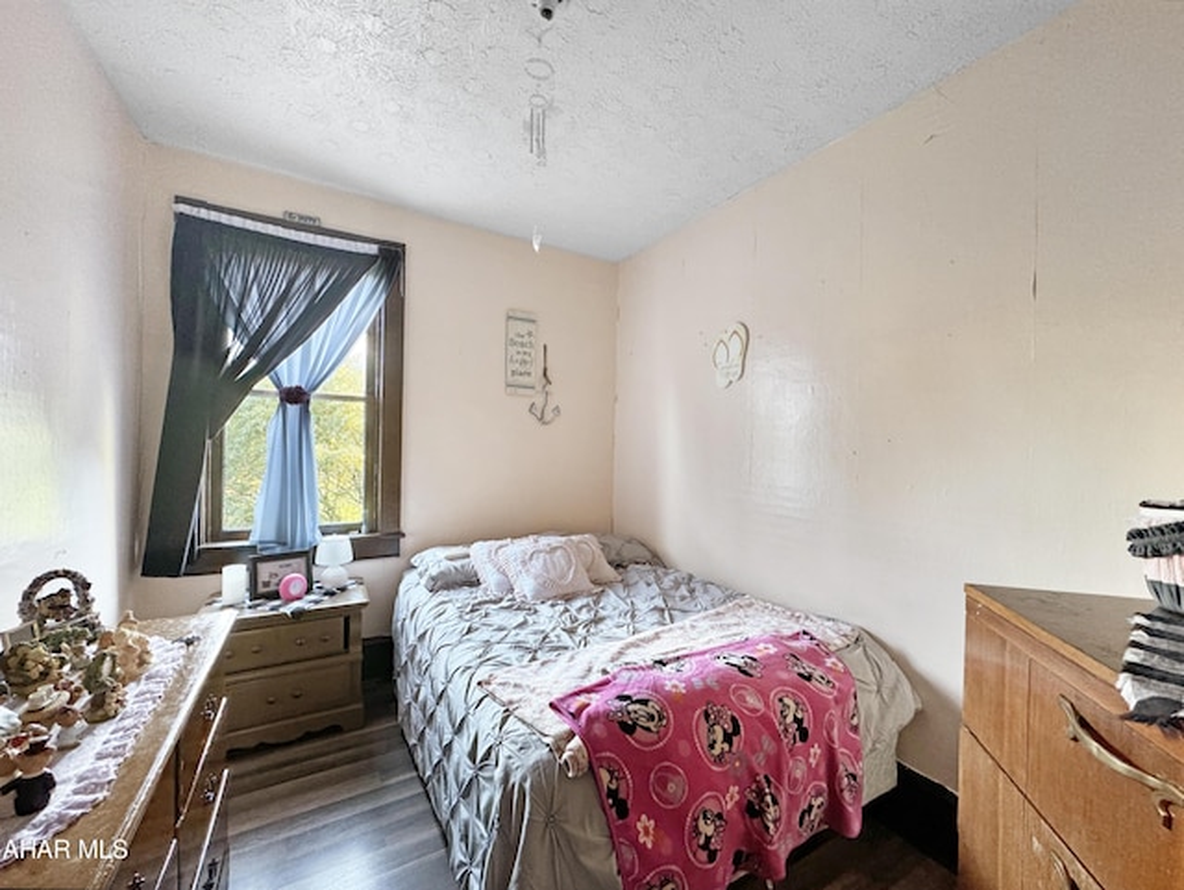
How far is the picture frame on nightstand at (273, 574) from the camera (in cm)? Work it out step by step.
Edges: (248, 574), (312, 574)
Physical size ~ 30.5 cm
Apparent size = 312 - 248 = 64 px
Focal length ~ 470 px
Depth = focal length * physical size / apparent size = 470 * 30.5 / 64 = 224.0 cm
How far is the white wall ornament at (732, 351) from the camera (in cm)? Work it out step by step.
Edges: (735, 322), (725, 388)
Physical size ~ 36.0 cm
Apparent size = sqrt((735 - 725)**2 + (388 - 322)**2) = 67 px
Depth = focal length * physical size / apparent size = 470 * 36.0 / 67 = 252.5 cm
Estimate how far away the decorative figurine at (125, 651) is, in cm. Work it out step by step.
Edges: (104, 632), (137, 679)
Physical size ~ 13.3 cm
Apparent size = sqrt((137 - 104)**2 + (679 - 632)**2) = 57 px
Depth = focal length * physical size / apparent size = 470 * 13.3 / 57 = 109.7 cm
